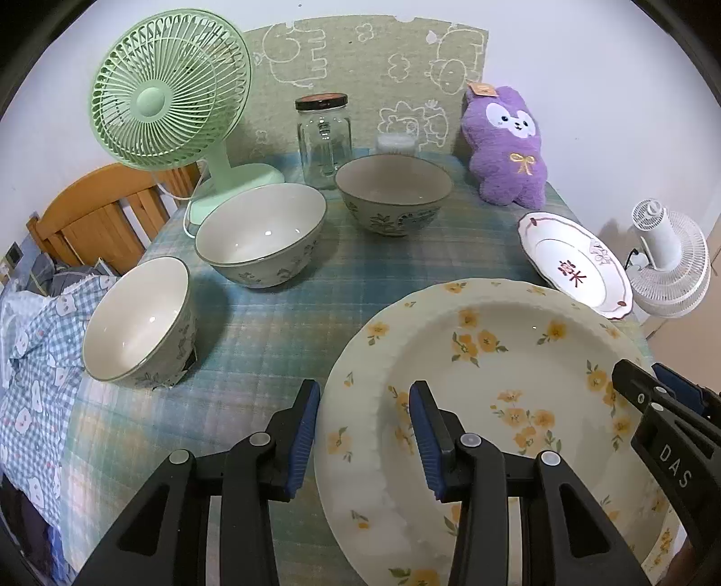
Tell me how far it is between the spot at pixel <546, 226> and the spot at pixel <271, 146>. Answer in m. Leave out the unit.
0.486
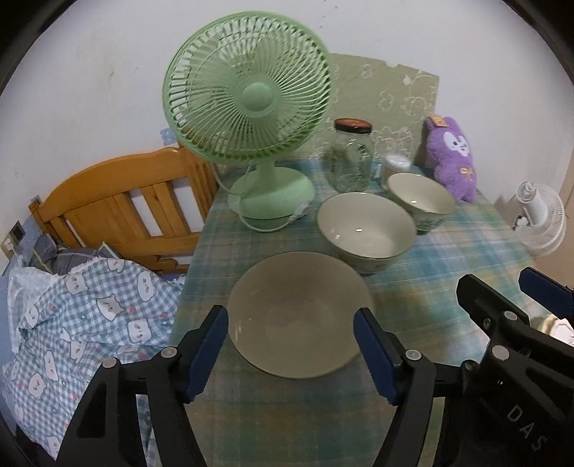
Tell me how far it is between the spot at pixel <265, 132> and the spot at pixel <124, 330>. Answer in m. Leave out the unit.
0.569
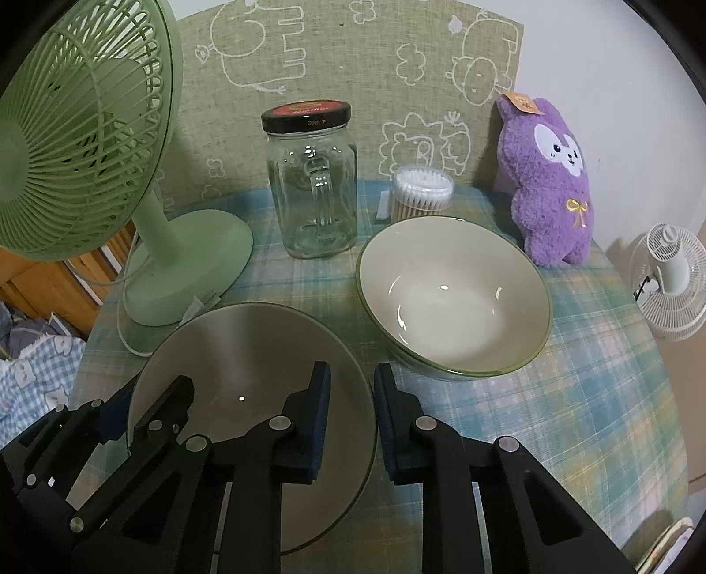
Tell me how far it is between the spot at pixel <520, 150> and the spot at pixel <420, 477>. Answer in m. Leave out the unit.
0.314
